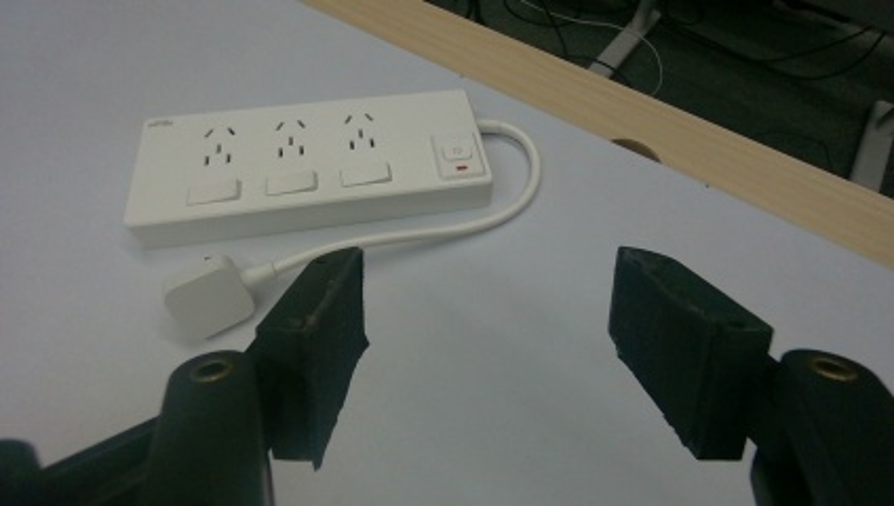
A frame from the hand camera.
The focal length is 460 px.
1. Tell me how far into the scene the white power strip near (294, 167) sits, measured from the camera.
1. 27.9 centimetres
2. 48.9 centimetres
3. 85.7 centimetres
1
